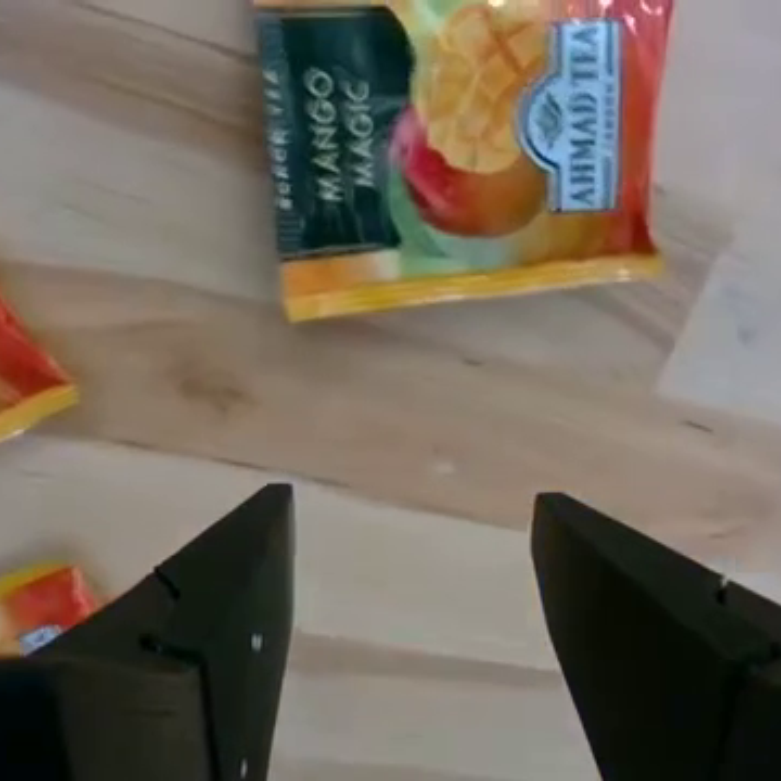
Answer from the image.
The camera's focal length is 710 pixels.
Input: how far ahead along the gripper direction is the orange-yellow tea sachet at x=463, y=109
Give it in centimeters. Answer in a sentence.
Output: To be level with the orange-yellow tea sachet at x=463, y=109, the gripper must still advance 4.0 cm.
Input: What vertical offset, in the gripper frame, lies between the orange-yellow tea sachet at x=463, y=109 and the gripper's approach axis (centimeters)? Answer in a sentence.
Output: In the wrist camera image, the vertical offset of the orange-yellow tea sachet at x=463, y=109 from the gripper's pointing line is 6.1 cm up.
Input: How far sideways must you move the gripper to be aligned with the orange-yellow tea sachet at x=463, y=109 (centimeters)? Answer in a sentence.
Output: The left/right gap between the gripper fingers and the orange-yellow tea sachet at x=463, y=109 measures 0.8 cm to the right.
